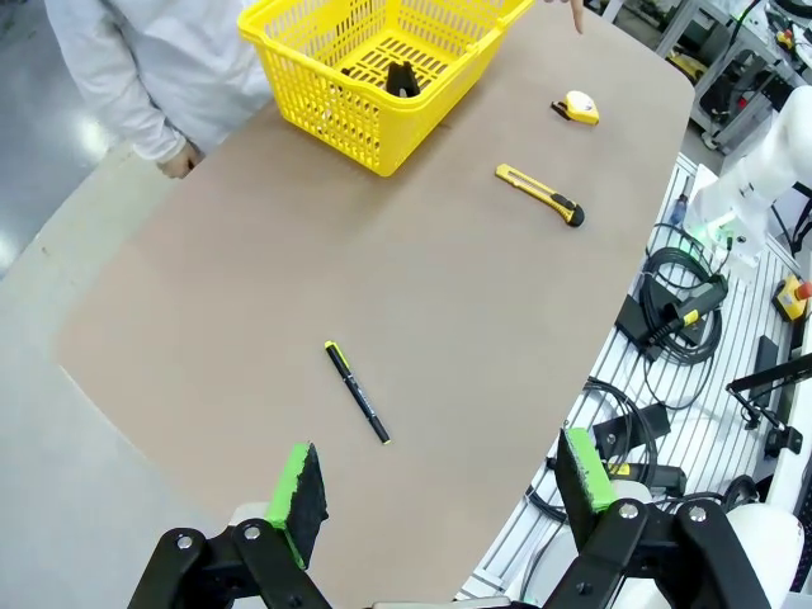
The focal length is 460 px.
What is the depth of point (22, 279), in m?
1.366
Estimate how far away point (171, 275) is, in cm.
52.3
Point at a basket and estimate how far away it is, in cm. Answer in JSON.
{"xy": [327, 51], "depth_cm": 59.5}
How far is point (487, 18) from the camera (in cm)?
58.7
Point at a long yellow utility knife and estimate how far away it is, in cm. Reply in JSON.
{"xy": [567, 208], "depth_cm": 62.6}
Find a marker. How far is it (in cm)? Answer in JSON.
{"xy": [334, 352], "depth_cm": 51.9}
